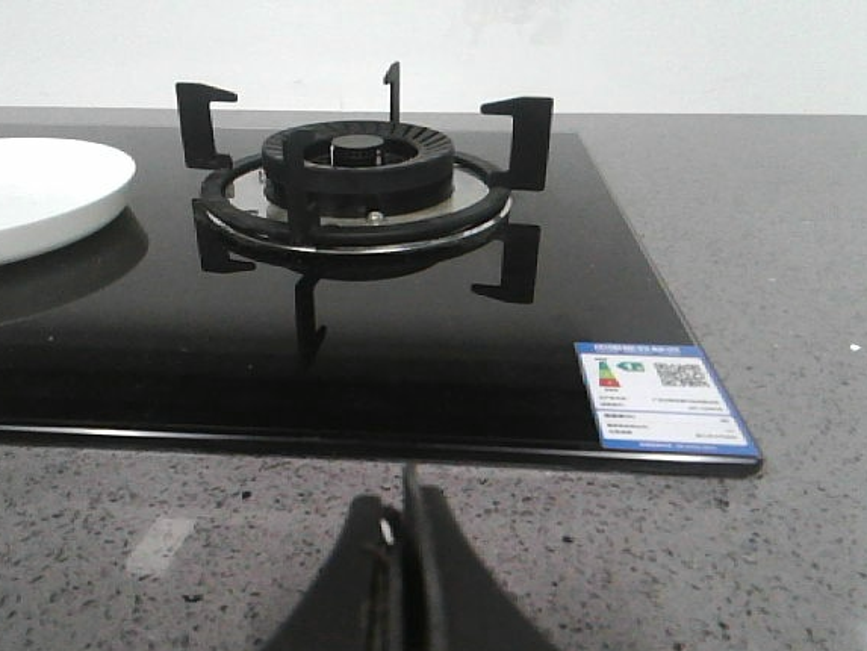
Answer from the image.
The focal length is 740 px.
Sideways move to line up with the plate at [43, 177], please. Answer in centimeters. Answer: Left by 21.0cm.
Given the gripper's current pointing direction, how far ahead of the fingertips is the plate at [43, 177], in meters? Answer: About 0.355m.
